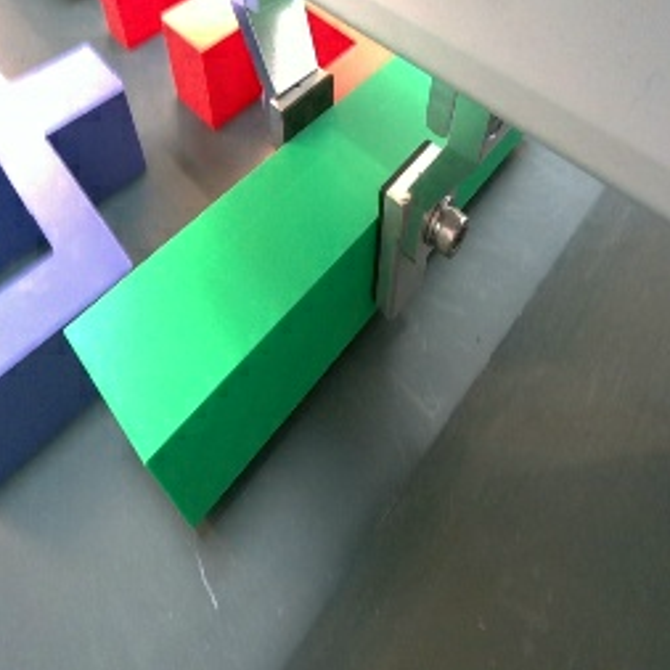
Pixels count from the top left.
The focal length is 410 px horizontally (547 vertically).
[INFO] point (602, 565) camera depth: 7.8 centimetres
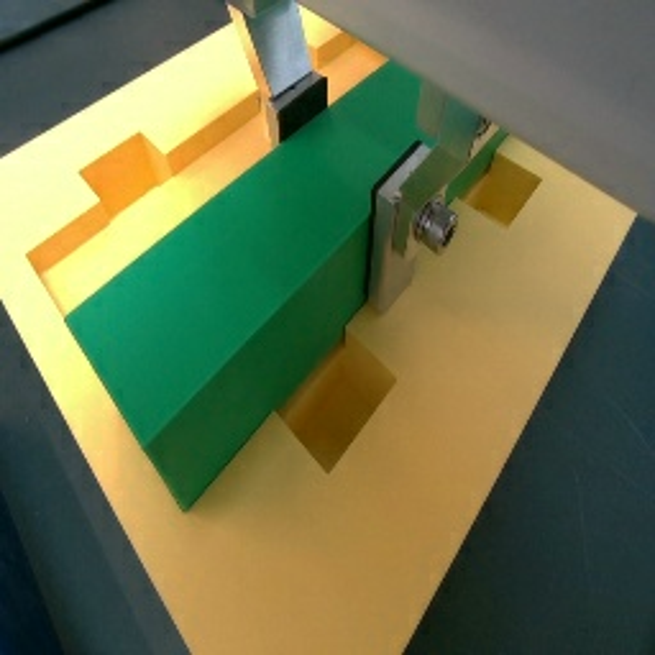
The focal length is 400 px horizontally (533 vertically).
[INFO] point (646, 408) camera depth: 17.7 centimetres
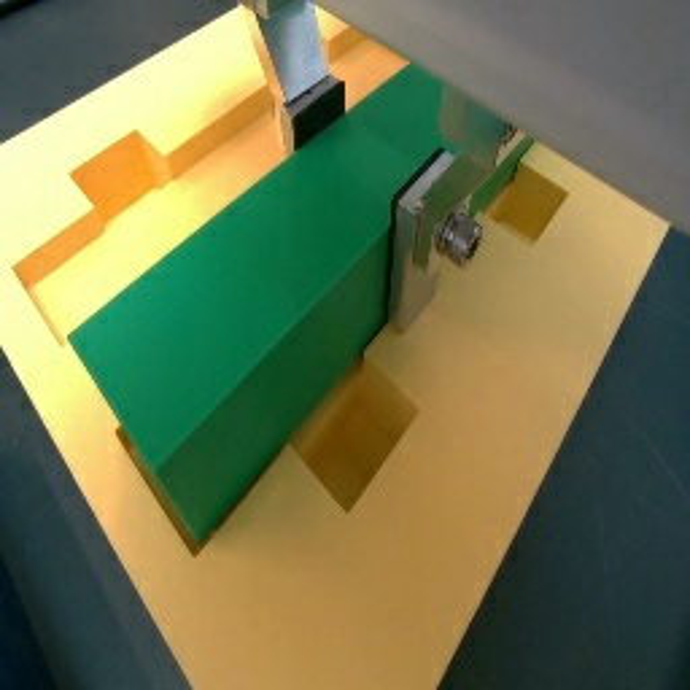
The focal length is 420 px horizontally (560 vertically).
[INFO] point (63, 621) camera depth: 14.9 centimetres
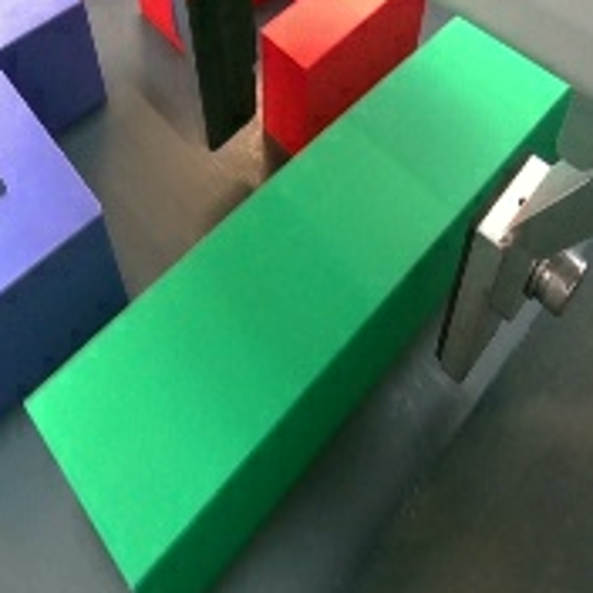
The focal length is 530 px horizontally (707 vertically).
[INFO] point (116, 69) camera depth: 20.6 centimetres
